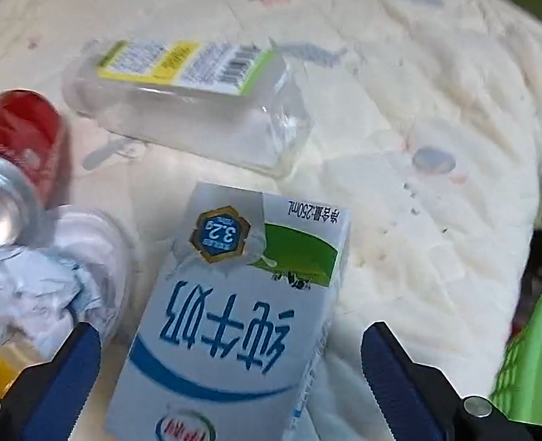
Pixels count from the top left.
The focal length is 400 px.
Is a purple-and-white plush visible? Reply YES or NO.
NO
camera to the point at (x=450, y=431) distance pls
6.8 centimetres
